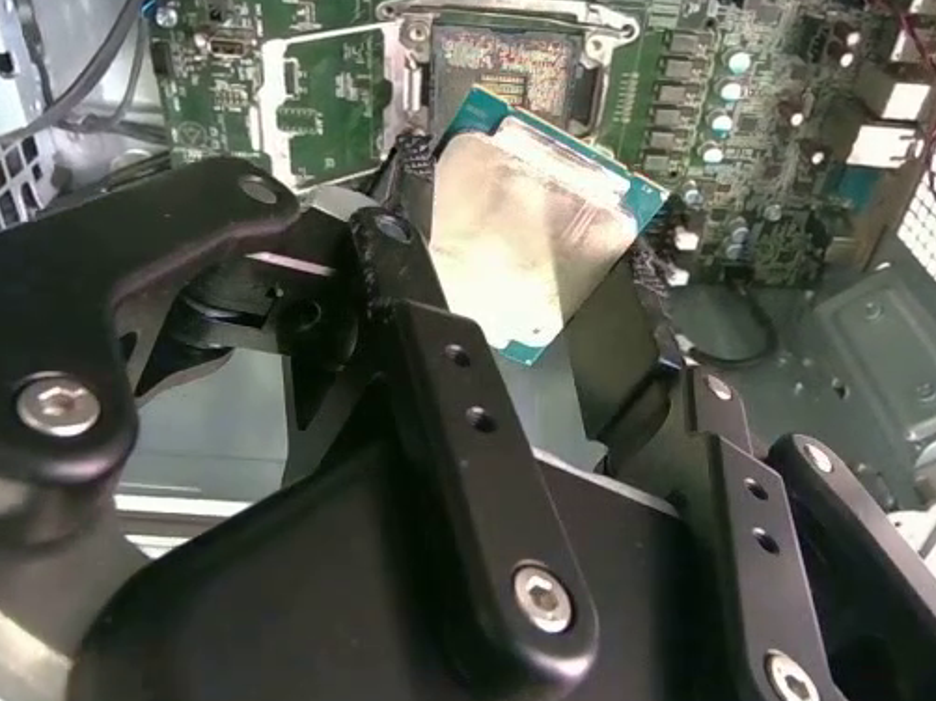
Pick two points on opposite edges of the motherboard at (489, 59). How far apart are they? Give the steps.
Physical size ≈ 30.0 cm
Edge pixels: (153, 59), (922, 59)
Apparent size = 922 − 153 = 769 px
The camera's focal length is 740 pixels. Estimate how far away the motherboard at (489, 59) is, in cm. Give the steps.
Depth = focal length × physical size ÷ apparent size = 740 × 30.0 ÷ 769 = 28.9 cm
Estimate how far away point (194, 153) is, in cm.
32.6
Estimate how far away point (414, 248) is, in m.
0.111
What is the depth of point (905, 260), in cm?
29.2
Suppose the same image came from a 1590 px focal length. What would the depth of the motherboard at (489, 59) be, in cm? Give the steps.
Depth = focal length × physical size ÷ apparent size = 1590 × 30.0 ÷ 769 = 62.0 cm
